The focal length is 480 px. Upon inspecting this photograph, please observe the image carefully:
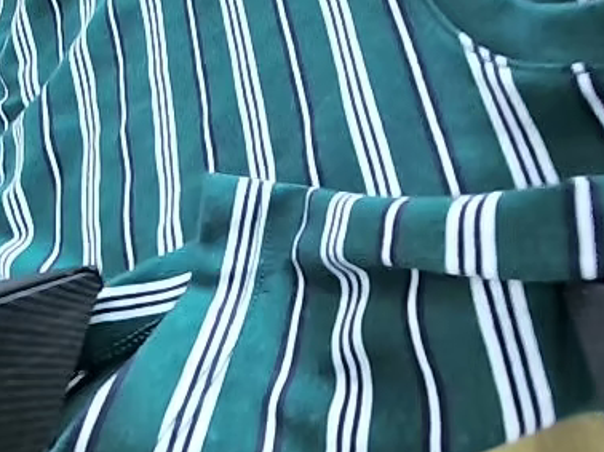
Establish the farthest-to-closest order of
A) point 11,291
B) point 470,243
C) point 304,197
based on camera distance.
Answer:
point 304,197 > point 470,243 > point 11,291

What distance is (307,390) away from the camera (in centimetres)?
11.1

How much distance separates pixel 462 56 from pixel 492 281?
0.07 metres

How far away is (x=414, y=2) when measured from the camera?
0.14 metres

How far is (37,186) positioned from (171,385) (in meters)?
0.12

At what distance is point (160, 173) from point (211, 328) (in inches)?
2.85

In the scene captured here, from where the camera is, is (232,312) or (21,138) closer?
(232,312)

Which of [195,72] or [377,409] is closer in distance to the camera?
[377,409]

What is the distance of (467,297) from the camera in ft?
0.34

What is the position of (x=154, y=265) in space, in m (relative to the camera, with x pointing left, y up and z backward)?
(0.041, -0.011, -0.136)

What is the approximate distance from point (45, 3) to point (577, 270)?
260mm

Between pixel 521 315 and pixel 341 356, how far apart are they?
0.04 m

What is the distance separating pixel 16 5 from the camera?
0.25 meters

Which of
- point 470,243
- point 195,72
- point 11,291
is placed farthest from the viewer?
point 195,72

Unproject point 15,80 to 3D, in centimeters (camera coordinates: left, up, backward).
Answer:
(13.3, 6.7, -23.1)

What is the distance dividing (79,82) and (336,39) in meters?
0.12

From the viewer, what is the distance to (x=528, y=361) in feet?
0.32

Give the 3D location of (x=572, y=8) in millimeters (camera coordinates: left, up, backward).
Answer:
(-66, 53, -115)

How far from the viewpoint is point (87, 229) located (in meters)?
0.18

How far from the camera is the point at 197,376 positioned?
0.376 feet

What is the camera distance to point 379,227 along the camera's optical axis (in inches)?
4.32

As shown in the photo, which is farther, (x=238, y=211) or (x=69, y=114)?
(x=69, y=114)

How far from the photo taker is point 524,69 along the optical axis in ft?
0.39
